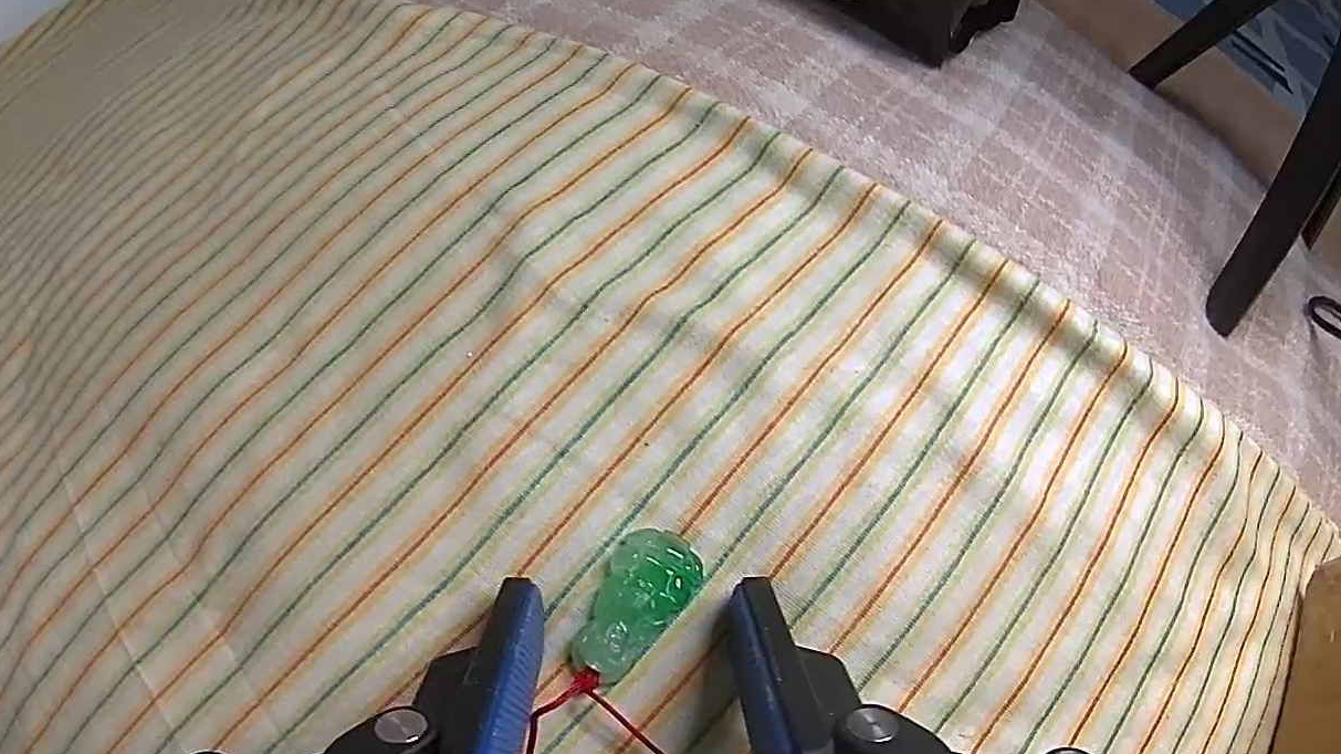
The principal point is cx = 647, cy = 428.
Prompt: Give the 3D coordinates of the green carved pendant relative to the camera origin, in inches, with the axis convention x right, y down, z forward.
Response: (0.1, 1.3, 4.7)

